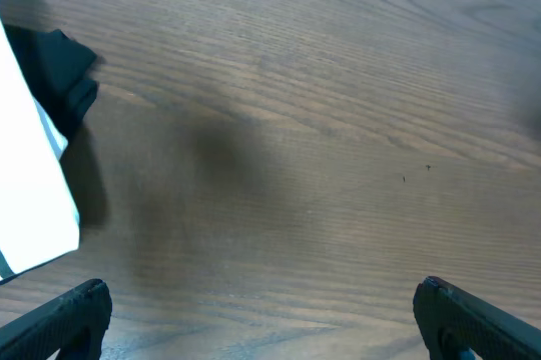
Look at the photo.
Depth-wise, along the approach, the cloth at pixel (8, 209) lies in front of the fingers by 3.1 inches.
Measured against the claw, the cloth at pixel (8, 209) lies left.
